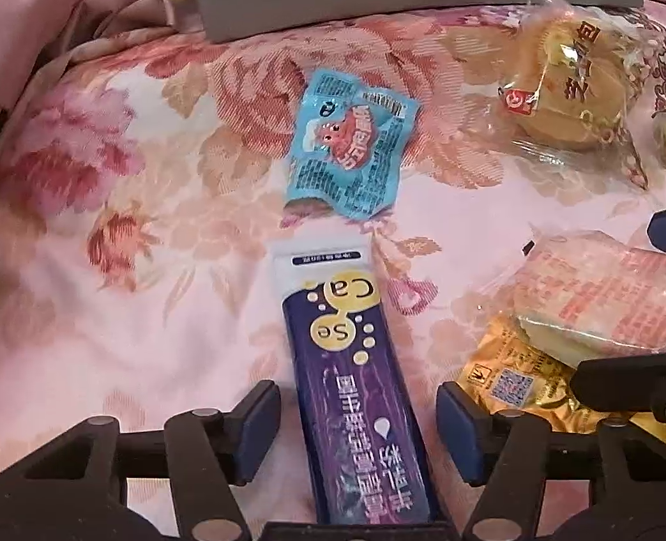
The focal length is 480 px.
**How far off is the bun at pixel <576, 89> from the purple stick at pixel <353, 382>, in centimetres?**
19 centimetres

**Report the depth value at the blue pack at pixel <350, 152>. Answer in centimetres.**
24 centimetres

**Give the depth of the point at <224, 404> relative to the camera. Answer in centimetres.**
16 centimetres

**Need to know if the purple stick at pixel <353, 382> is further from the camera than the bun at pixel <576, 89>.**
no

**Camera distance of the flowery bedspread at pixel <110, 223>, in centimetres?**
23 centimetres

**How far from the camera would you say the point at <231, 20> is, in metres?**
0.25 metres

